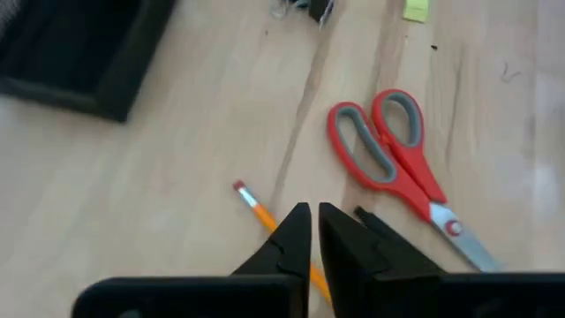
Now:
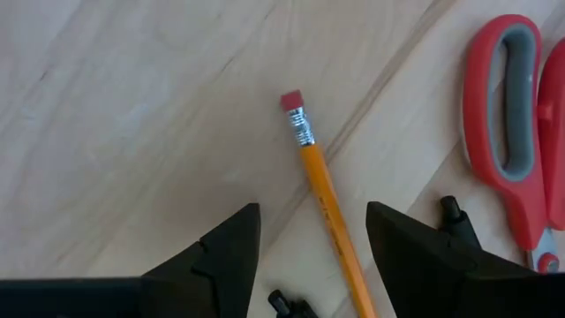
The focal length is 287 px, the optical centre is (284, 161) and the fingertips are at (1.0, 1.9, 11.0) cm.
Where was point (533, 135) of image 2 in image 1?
[384, 153]
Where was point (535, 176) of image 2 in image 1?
[402, 175]
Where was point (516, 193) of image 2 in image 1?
[394, 188]
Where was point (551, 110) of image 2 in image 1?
[386, 137]
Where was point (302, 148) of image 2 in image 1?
[252, 208]
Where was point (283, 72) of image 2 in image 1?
[229, 172]
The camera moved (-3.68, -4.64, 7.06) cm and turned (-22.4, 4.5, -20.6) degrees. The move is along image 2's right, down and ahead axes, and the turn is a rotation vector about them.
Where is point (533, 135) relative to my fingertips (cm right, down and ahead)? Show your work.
In image 1: (384, 153)
Lens distortion: small
Corrected for the turn = (384, 153) rotated by (22.4, -4.5, 20.6) degrees = (382, 73)
Parallax in x = 382 - 533 = -151 px
Pixels from centre = 382 - 284 = 98 px
Depth = (focal length · move right - pixels from centre · move ahead) / parallax = (287 · (-3.68) - 98 · 7.06) / (-151) = (-1056.16 - 691.88) / (-151) = -1748.04 / (-151) = 11.6 cm
Right of the camera = (x - centre x) · depth / focal length = (533 - 284) · 11.6 / 287 = 10.1 cm
Down from the camera = (y - centre y) · depth / focal length = (135 - 161) · 11.6 / 287 = -1.1 cm
From the fingertips = (right, down, depth) - fingertips = (10.1, -1.1, 11.6) - (1.0, 1.9, 11.0) = (9.1, -3.0, 0.6) cm
Between the fingers? no
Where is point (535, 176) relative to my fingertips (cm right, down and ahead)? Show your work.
In image 1: (402, 175)
Lens distortion: small
Corrected for the turn = (402, 175) rotated by (22.4, -4.5, 20.6) degrees = (388, 101)
Parallax in x = 388 - 535 = -147 px
Pixels from centre = 388 - 284 = 104 px
Depth = (focal length · move right - pixels from centre · move ahead) / parallax = (287 · (-3.68) - 104 · 7.06) / (-147) = (-1056.16 - 734.24) / (-147) = -1790.4 / (-147) = 12.2 cm
Right of the camera = (x - centre x) · depth / focal length = (535 - 284) · 12.2 / 287 = 10.7 cm
Down from the camera = (y - centre y) · depth / focal length = (176 - 161) · 12.2 / 287 = 0.6 cm
From the fingertips = (right, down, depth) - fingertips = (10.7, 0.6, 12.2) - (1.0, 1.9, 11.0) = (9.7, -1.3, 1.2) cm
Between the fingers? no
